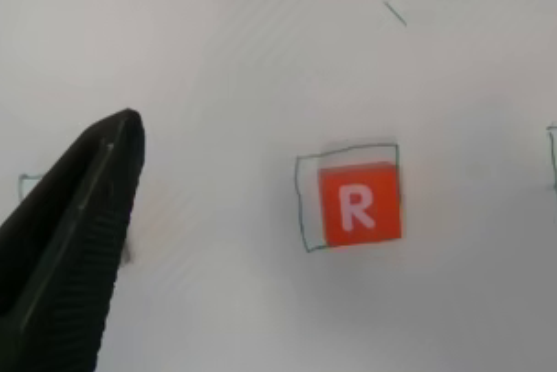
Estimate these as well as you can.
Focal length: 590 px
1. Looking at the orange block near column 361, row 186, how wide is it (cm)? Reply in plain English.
Roughly 3.0 centimetres.
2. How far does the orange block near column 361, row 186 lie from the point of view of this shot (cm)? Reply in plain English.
The depth is 22.9 centimetres.
